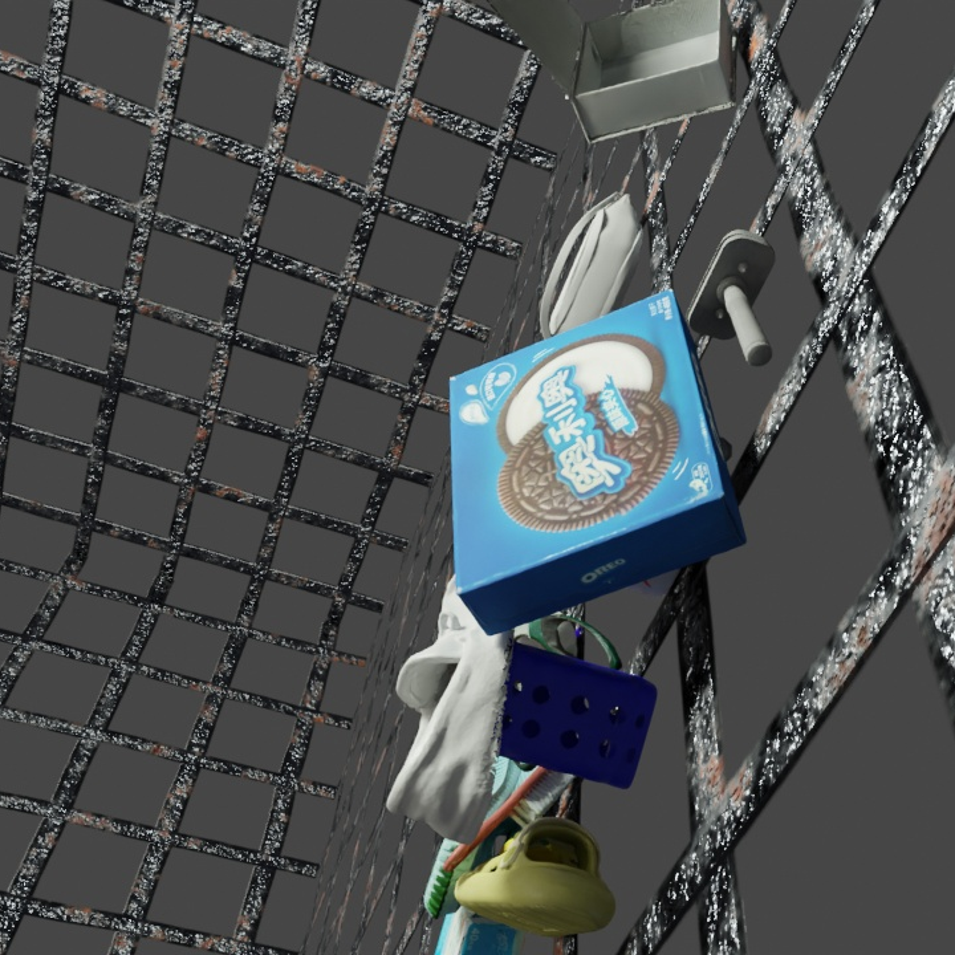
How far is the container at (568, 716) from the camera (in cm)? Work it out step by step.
Opposite edges: (504, 697), (647, 734)
Real size across the view ≈ 11.0 cm
Size in the image = √((647 − 504)² + (734 − 697)²) = 148 px
Focal length ≈ 1220 px
Distance = focal length × real size / size in the image = 1220 × 11.0 / 148 = 90.7 cm
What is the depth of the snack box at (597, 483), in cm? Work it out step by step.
Opposite edges: (451, 525), (716, 429)
Real size across the view ≈ 20.6 cm
Size in the image = √((716 − 451)² + (525 − 429)²) = 282 px
Distance = focal length × real size / size in the image = 1220 × 20.6 / 282 = 89.1 cm
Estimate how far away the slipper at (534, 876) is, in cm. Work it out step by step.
Opposite edges: (455, 896), (614, 896)
Real size across the view ≈ 11.6 cm
Size in the image = 614 − 455 = 159 px
Distance = focal length × real size / size in the image = 1220 × 11.6 / 159 = 89.0 cm
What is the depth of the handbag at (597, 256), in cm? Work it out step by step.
Opposite edges: (622, 191), (549, 337)
Real size across the view ≈ 20.7 cm
Size in the image = √((622 − 549)² + (337 − 191)²) = 163 px
Distance = focal length × real size / size in the image = 1220 × 20.7 / 163 = 154.9 cm
